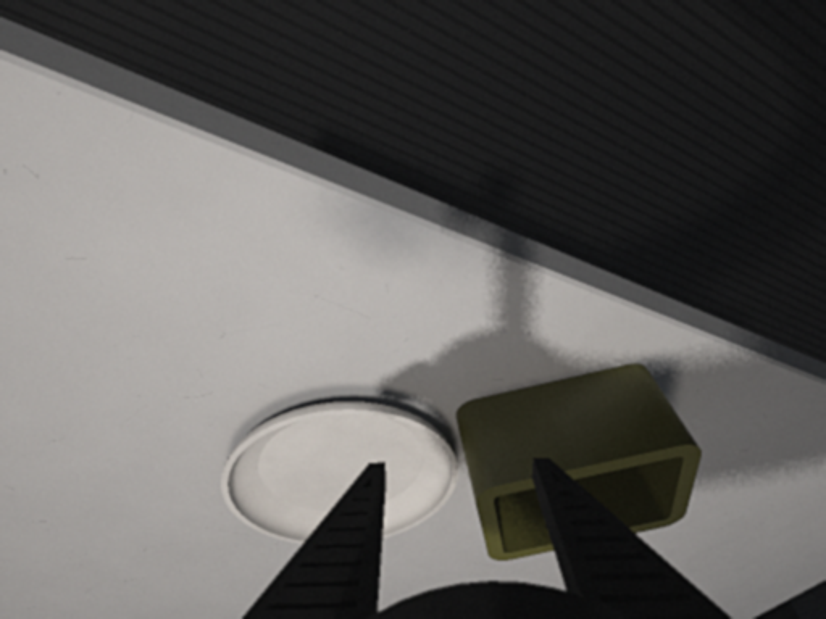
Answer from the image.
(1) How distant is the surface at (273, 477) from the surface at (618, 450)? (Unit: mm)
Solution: Roughly 192 millimeters
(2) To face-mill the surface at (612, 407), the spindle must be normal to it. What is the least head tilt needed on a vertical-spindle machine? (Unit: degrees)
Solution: Roughly 90°
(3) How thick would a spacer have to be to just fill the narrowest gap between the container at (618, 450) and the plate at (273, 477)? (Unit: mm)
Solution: Roughly 5 millimeters
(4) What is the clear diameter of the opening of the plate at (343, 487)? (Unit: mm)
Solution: Roughly 126 millimeters
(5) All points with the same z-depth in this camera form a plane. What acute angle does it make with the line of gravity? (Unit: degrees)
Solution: Roughly 51°
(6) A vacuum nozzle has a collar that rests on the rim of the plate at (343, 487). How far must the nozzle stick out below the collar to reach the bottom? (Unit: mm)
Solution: Roughly 13 millimeters
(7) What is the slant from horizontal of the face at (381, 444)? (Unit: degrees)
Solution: Roughly 0°
